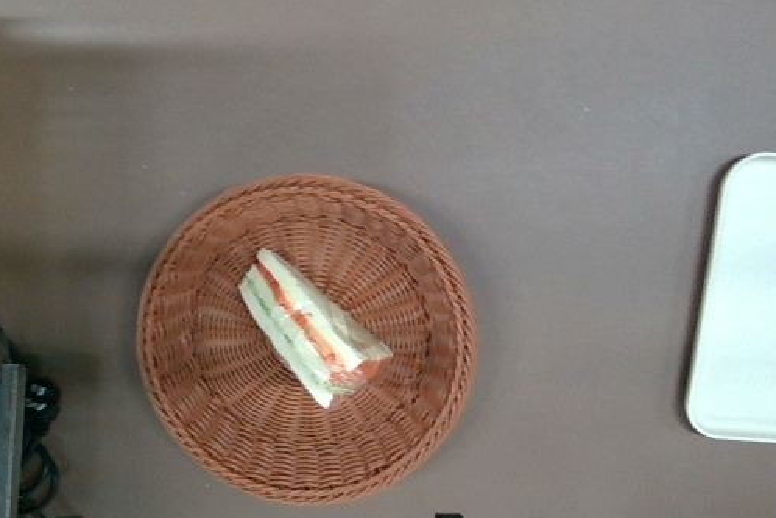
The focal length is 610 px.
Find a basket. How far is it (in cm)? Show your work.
Location: (203, 412)
Edge pixels: (136, 339), (474, 339)
Span in pixels = 474 - 136 = 338 px
Actual span: about 29.3 cm
Distance from the camera = focal length * actual span / span in pixels = 610 * 29.3 / 338 = 52.9 cm
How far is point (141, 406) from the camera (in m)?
0.597
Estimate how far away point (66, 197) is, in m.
0.569
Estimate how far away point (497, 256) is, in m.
0.562
